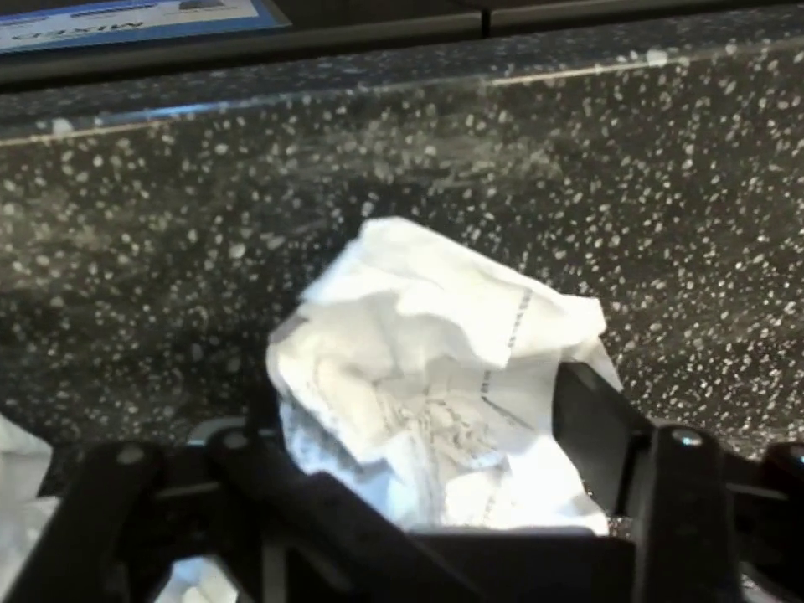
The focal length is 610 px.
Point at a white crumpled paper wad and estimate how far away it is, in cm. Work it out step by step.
Position in the image: (435, 361)
Edge pixels: (267, 359), (552, 387)
Size in pixels = sqrt((552 - 267)^2 + (387 - 359)^2) = 286 px
True size ≈ 7.0 cm
Depth = focal length * true size / size in pixels = 610 * 7.0 / 286 = 14.9 cm
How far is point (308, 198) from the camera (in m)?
0.136
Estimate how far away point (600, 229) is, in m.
0.151
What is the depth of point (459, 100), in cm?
12.9
